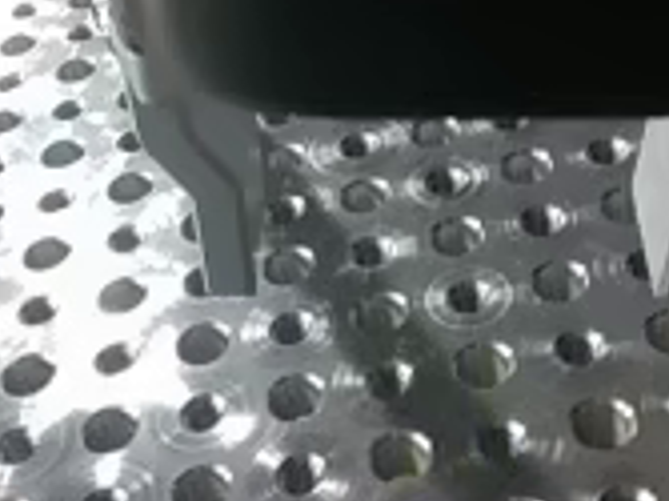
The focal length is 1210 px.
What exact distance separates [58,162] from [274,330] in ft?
0.222

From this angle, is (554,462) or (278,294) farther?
(278,294)

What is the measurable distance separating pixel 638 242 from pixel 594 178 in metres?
0.018

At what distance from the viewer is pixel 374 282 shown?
0.195m

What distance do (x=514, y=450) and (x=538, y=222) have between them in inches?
1.83

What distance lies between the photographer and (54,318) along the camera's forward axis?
0.668ft

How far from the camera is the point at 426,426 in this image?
0.566 ft

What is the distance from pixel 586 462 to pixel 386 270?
0.049 metres

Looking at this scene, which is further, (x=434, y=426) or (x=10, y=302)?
(x=10, y=302)

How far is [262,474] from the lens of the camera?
0.172m

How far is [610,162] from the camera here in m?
0.208

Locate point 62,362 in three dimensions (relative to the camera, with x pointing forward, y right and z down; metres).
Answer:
(0.196, -0.043, 0.018)

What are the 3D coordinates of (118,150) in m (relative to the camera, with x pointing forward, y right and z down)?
(0.234, -0.041, -0.019)

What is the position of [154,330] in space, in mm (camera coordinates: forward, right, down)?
(197, -29, 13)

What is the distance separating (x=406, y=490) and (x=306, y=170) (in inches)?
2.87

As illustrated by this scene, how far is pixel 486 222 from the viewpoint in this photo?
0.200 meters

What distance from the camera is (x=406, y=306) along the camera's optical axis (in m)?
0.190

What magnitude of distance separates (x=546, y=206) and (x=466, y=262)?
0.70 inches

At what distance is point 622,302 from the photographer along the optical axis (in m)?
0.182

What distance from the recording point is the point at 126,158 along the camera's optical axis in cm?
23.2
